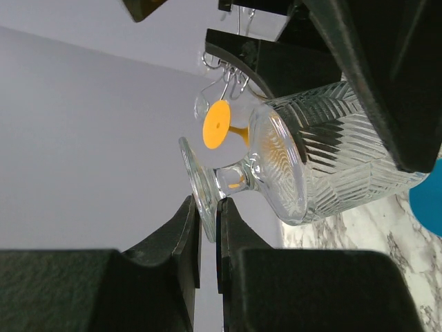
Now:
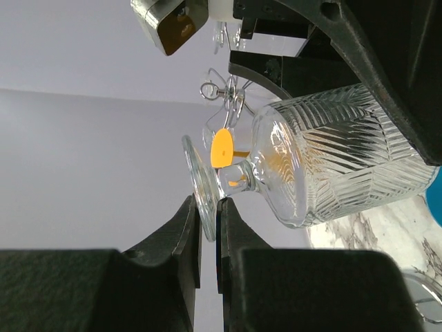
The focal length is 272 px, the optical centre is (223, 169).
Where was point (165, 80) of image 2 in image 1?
[157, 41]
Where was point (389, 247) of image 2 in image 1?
[356, 237]
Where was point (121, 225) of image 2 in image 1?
[95, 186]
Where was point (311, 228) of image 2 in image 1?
hidden
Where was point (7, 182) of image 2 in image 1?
out of view
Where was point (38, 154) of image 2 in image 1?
[7, 99]
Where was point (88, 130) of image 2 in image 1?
[66, 81]
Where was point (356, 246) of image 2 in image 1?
[324, 233]
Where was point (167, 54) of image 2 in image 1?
moved
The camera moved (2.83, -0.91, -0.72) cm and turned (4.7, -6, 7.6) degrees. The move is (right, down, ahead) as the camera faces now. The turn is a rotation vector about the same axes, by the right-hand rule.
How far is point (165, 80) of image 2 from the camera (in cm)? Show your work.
In image 1: (157, 41)
Lens distortion: small
Without the rotation = (157, 41) rotated by (-4.7, 6, -7.6) degrees = (174, 77)
Shift in x = 174 − 165 = 9 px, too small to triangulate
Estimated depth ≈ 83.9 cm
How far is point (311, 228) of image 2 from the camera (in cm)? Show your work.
In image 1: hidden, so can't triangulate
Estimated depth ≈ 76.4 cm
